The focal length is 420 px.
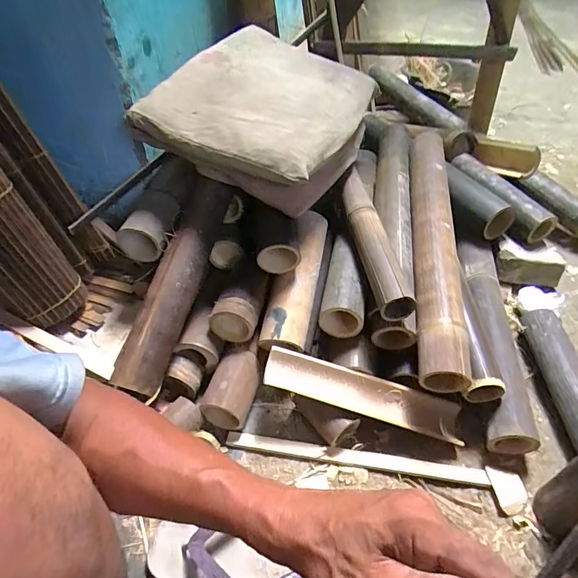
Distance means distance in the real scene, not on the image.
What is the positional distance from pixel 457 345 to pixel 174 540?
17.56 inches

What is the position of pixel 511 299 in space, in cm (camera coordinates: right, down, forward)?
(42.0, 2.0, 80.4)

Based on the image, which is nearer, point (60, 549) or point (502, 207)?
point (60, 549)

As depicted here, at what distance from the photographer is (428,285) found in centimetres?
65.0

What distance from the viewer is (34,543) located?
0.15 meters

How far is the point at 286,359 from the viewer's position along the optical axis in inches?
24.36

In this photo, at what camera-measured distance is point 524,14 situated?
1930mm

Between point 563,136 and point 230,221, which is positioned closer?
point 230,221

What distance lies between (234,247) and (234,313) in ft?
0.53

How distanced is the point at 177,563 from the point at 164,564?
1.6 cm

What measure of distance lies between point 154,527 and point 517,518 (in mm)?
473

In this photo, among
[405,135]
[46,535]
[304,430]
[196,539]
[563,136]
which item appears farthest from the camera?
[563,136]

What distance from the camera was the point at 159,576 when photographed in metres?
0.48

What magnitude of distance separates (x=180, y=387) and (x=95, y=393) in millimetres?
299

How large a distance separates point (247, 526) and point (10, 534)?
6.08 inches

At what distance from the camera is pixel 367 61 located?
120.7 centimetres

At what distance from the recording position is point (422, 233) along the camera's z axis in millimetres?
725

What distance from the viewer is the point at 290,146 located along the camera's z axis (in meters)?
0.58

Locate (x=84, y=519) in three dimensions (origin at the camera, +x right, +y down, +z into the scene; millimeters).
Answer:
(-89, 101, 176)

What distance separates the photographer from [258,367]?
25.11 inches

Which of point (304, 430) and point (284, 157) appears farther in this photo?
point (304, 430)

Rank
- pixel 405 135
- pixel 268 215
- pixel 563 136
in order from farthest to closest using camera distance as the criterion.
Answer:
pixel 563 136, pixel 405 135, pixel 268 215

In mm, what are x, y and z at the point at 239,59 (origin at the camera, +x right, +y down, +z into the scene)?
(-86, -394, 726)
